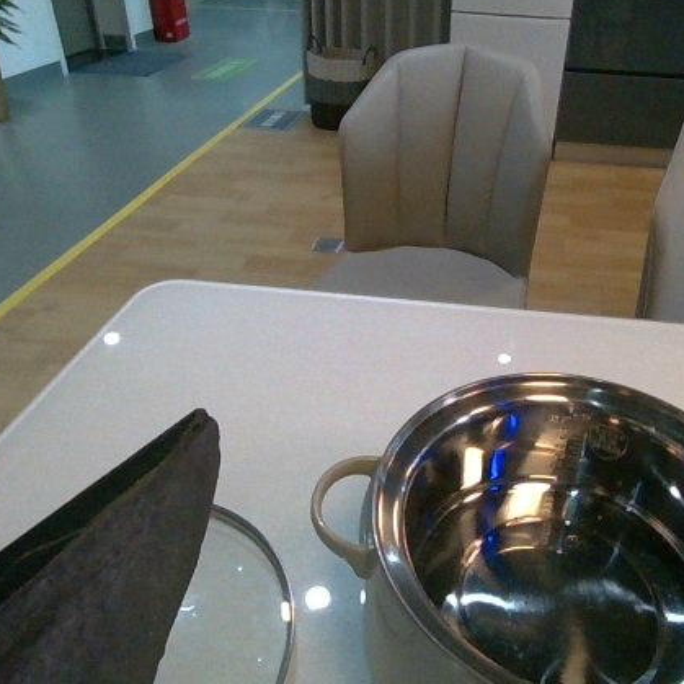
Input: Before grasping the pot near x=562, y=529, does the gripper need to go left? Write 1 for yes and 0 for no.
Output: 0
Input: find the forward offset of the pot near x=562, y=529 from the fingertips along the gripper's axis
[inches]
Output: about 9.1 in
